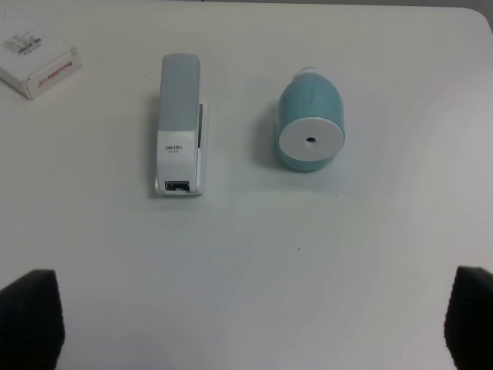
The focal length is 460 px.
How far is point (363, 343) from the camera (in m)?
0.372
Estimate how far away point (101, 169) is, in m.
0.479
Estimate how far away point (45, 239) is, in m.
0.432
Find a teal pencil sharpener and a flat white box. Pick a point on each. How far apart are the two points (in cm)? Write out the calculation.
Teal pencil sharpener: pixel (310, 127), depth ≈ 41.2 cm
Flat white box: pixel (35, 68), depth ≈ 51.8 cm
Offset across the image ≈ 30.0 cm
Depth offset = 51.8 − 41.2 = 10.6 cm
Distance = √(offset across the image² + depth offset²) = √(30.0² + 10.6²) = 31.8 cm
